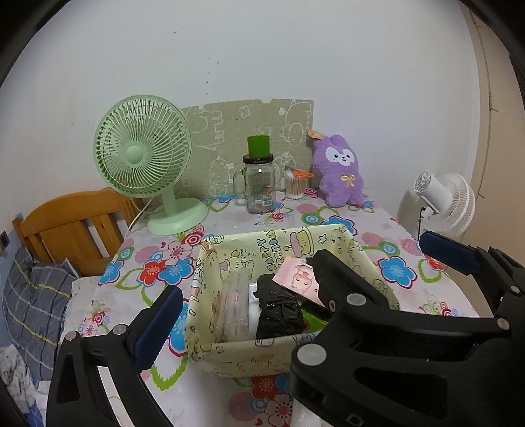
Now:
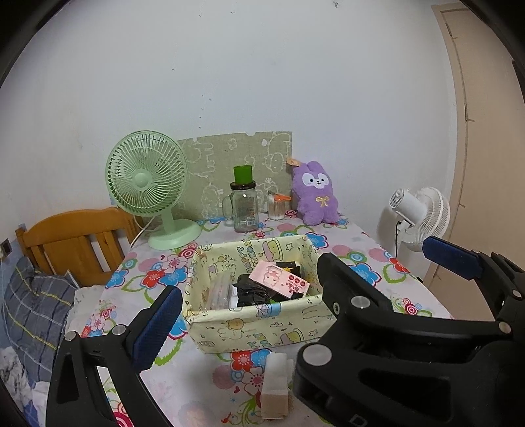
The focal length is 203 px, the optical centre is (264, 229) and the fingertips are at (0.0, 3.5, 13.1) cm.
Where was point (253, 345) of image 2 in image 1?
[280, 371]
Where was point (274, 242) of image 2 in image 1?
[304, 233]
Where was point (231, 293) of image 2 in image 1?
[249, 299]
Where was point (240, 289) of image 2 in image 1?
[264, 301]
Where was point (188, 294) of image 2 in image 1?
[193, 313]
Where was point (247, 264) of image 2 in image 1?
[268, 260]
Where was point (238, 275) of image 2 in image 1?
[257, 274]
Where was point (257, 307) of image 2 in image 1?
[294, 338]
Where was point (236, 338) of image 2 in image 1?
[260, 368]
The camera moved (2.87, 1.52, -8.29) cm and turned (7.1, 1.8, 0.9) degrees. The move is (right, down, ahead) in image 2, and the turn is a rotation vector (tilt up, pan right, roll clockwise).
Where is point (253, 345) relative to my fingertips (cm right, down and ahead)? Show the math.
Same point in image 1: (280, 371)
Lens distortion: too large to triangulate
Estimated depth: about 24.1 cm
Right of the camera: about -1.6 cm
Down from the camera: about 15.6 cm
From the fingertips = (right, down, depth) - fingertips = (-1.6, 15.6, 24.1) - (0.0, 3.5, 13.1) = (-1.6, 12.1, 11.0) cm
Is that point where the fingertips would close? no
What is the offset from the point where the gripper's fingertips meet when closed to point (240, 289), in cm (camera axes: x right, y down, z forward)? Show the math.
Same point in image 1: (264, 301)
Lens distortion: small
With the camera's turn undone = (264, 301) rotated by (-7.1, -1.8, -0.9) degrees = (259, 331)
Shift in y = 331 - 289 = 42 px
Pixels from centre = 331 - 229 = 102 px
Depth = (focal length * move down - pixels from centre * move ahead) / shift = (203 * 1.52 - 102 * (-8.29)) / 42 = (308.56 - (-845.58)) / 42 = 1154.14 / 42 = 27.5 cm
Right of the camera: about -3.4 cm
Down from the camera: about 8.5 cm
From the fingertips = (right, down, depth) - fingertips = (-3.4, 8.5, 27.5) - (0.0, 3.5, 13.1) = (-3.4, 5.0, 14.4) cm
Is that point where the fingertips would close? no
